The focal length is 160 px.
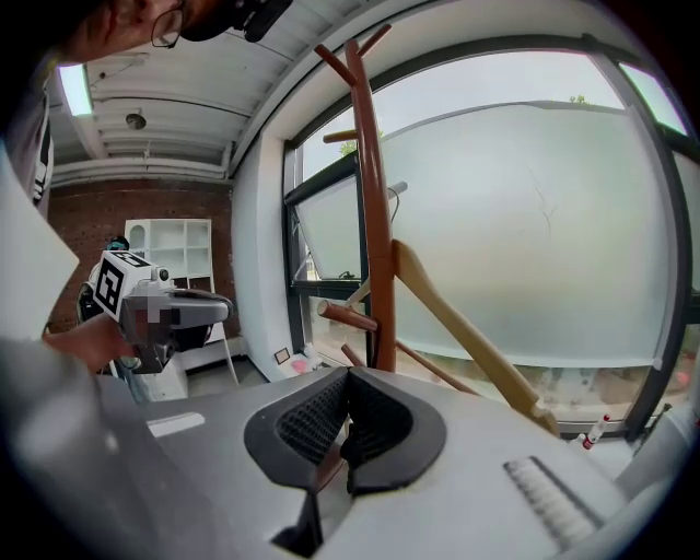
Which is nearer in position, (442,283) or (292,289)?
(442,283)

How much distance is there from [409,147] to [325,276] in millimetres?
1084

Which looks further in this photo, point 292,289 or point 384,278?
point 292,289

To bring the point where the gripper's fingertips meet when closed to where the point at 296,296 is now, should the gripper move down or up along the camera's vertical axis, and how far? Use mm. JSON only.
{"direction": "down", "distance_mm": 73}

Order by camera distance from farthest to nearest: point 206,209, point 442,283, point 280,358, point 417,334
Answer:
point 206,209, point 280,358, point 417,334, point 442,283

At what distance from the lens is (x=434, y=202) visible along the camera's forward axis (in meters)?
0.717

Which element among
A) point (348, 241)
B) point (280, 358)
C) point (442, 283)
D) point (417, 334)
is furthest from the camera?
point (280, 358)

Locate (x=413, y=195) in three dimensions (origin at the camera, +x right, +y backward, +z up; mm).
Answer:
(328, -777, 464)

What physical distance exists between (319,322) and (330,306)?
56.27 inches

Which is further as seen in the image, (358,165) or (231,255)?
(231,255)

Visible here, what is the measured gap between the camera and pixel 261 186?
48.32 inches

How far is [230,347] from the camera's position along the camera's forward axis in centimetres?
189.3

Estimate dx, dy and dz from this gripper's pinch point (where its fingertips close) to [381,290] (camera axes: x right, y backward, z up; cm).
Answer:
(4.5, -10.2, 4.4)

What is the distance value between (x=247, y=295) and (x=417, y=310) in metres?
1.606

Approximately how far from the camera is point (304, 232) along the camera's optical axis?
1.441 meters

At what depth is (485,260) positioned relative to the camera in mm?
611

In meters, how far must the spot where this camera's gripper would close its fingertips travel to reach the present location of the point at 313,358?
1.428

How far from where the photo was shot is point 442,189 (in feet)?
2.236

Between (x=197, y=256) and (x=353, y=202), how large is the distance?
182.6cm

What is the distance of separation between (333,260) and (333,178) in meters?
0.603

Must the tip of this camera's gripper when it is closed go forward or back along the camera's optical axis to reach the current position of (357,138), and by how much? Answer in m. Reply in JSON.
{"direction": "forward", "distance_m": 0.097}

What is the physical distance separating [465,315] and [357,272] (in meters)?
0.707

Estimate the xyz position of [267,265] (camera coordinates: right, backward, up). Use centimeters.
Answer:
(-71.6, -132.3, 15.8)

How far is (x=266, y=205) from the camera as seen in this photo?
1277 mm

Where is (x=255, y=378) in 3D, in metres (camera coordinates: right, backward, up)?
(-1.115, -1.616, -1.110)

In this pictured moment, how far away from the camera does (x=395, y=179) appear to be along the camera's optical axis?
827 mm

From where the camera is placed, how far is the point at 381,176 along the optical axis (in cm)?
19.3
